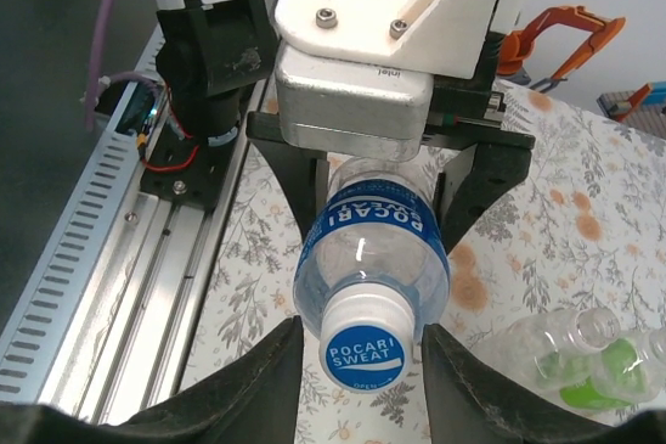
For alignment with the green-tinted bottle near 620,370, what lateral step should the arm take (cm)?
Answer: Right by 20 centimetres
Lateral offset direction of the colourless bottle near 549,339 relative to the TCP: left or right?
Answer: Right
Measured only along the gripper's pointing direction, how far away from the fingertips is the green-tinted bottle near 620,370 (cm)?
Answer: 10 centimetres
